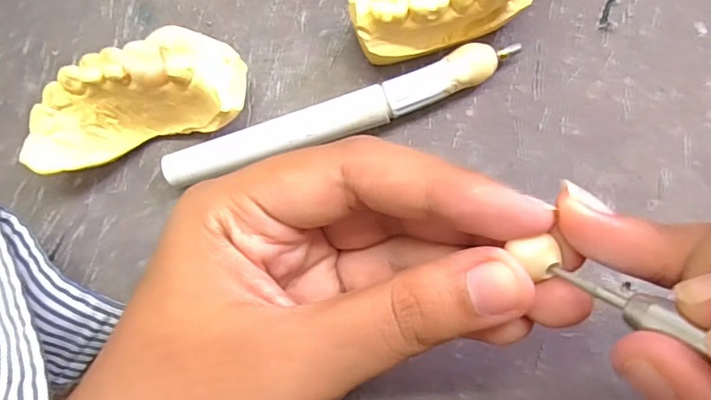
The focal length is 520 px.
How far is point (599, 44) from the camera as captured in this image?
0.518ft

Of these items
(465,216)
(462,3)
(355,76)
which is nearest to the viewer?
(465,216)

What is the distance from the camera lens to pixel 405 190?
10.8 centimetres

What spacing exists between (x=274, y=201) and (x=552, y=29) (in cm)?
10.4

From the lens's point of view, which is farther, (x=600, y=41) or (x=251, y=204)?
(x=600, y=41)

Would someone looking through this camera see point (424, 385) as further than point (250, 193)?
Yes

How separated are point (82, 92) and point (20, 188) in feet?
0.17

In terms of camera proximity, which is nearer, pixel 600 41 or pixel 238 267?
pixel 238 267

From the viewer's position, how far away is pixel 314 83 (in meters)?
0.17

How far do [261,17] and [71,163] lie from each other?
0.250 feet

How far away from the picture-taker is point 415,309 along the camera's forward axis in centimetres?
10.5

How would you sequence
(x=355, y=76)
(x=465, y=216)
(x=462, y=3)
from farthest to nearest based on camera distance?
(x=355, y=76) > (x=462, y=3) > (x=465, y=216)

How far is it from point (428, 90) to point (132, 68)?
86 millimetres

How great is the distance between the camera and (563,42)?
0.524ft

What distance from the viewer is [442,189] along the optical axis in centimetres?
10.5

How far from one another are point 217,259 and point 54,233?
94 millimetres

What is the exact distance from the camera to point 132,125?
0.551 feet

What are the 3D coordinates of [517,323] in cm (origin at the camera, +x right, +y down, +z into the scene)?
(3.5, 2.6, 11.1)

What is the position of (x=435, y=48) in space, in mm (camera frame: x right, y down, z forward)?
(24, -46, 157)

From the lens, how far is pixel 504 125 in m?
0.16

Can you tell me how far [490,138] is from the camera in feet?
0.53

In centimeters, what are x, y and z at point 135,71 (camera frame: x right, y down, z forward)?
(-6.4, -3.7, 15.0)
